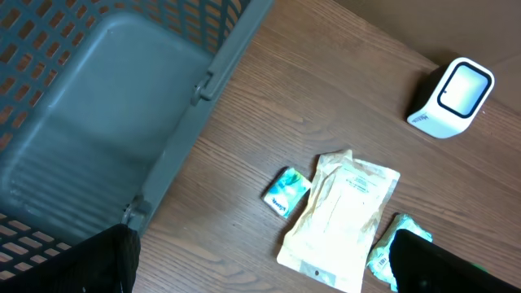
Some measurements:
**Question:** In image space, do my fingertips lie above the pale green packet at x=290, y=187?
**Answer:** no

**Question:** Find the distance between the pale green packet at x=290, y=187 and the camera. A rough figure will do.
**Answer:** about 17 inches

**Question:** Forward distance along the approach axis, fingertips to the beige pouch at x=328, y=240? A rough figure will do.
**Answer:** about 10 inches

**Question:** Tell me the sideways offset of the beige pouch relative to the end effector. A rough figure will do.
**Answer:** 4 inches to the right

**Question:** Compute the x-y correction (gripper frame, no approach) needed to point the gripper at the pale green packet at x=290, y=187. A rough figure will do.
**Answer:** 2 inches to the right; 7 inches down

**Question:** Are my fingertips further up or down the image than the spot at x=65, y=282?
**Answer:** up

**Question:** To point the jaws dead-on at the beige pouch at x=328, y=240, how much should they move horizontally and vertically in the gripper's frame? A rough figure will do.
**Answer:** 4 inches to the right; 10 inches down

